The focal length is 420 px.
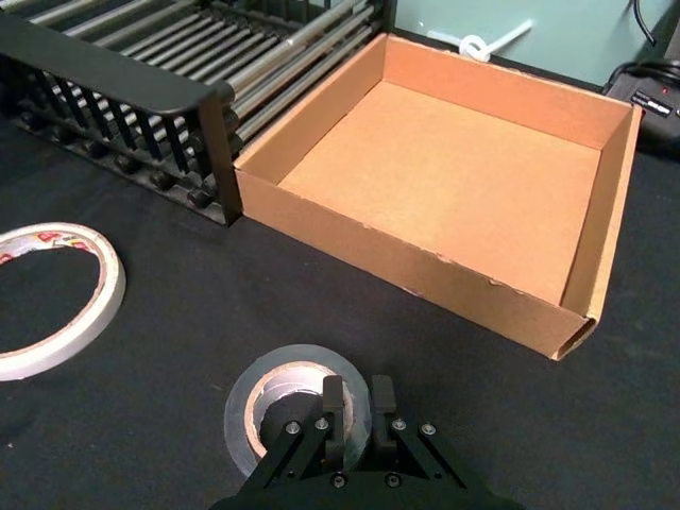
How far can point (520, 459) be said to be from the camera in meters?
0.18

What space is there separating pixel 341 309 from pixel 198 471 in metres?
0.10

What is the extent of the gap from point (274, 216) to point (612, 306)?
0.20 m

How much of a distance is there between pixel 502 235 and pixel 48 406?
25.9 centimetres

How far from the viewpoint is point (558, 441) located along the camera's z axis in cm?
18.5

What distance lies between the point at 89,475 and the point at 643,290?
0.29 metres

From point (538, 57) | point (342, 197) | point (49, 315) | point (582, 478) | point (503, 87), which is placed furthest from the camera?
point (538, 57)

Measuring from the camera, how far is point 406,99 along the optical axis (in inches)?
13.91

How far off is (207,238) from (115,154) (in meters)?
0.11

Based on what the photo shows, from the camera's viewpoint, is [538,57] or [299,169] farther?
[538,57]

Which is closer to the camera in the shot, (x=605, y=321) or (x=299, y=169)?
(x=605, y=321)

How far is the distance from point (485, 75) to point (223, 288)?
25.6cm

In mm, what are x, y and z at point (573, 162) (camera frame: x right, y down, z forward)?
(171, -74, 307)

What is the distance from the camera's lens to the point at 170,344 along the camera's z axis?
21.1cm

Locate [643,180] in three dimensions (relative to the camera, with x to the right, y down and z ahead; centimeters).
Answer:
(21.5, -5.8, 29.7)

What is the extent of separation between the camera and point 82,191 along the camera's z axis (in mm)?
280

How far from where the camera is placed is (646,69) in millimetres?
299

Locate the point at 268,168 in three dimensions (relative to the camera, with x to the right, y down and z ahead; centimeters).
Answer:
(-4.7, -5.9, 26.6)

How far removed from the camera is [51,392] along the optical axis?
0.639 ft

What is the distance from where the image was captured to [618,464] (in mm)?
179

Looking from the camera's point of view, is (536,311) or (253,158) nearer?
(536,311)

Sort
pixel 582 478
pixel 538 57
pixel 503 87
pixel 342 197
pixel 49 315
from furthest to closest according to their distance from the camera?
pixel 538 57 > pixel 503 87 > pixel 342 197 > pixel 49 315 > pixel 582 478

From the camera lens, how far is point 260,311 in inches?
8.83
